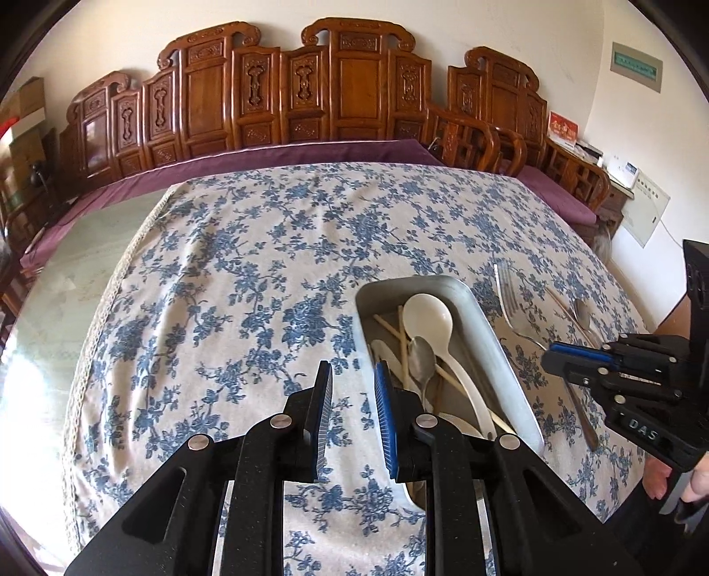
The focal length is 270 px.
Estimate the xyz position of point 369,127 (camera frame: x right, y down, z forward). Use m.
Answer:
(0.072, -0.803, 1.071)

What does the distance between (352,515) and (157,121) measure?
1542 millimetres

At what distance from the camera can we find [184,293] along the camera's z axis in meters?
0.299

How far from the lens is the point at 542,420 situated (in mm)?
221

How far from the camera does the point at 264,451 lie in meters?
0.063

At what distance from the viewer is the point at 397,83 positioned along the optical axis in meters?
0.952

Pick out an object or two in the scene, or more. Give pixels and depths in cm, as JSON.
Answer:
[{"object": "tablecloth", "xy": [248, 275], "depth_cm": 33.3}]

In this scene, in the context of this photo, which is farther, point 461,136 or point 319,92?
point 319,92

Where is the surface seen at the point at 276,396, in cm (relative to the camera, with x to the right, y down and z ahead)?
(-7.1, 8.7, 23.3)

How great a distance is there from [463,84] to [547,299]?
128.8 cm

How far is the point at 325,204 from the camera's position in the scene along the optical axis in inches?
18.01

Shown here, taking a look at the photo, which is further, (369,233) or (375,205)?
(375,205)

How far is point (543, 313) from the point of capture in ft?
1.058

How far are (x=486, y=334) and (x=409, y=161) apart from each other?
89.3cm

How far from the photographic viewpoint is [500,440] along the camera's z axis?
6.4cm

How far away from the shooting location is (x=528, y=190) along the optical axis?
63.9 cm

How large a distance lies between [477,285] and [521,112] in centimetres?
149.1

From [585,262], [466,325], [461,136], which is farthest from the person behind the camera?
[461,136]
